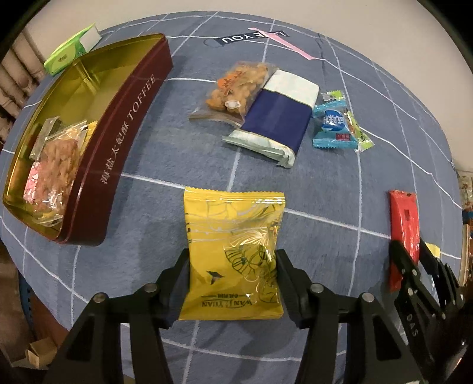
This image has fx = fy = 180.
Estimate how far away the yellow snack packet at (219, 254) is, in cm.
10.6
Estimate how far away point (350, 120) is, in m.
0.147
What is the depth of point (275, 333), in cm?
11.3
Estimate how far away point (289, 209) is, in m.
0.138
